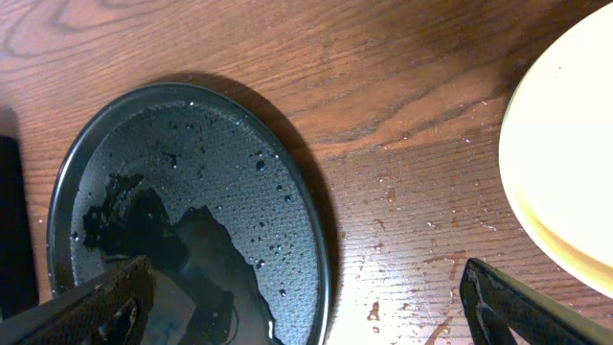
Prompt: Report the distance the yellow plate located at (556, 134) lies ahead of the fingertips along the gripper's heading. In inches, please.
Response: 4.9 in

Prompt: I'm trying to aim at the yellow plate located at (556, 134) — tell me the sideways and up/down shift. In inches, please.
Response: 6.6 in right, 0.3 in up

